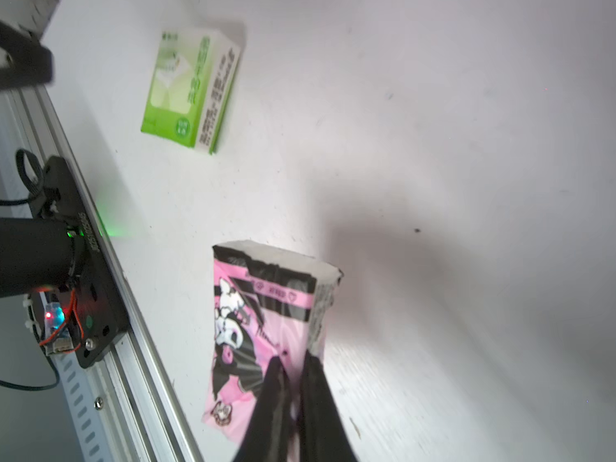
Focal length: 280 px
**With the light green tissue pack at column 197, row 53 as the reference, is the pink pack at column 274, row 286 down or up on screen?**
down

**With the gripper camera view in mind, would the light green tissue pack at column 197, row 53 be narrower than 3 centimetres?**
no

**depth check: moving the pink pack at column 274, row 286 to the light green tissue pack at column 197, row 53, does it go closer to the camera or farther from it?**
farther

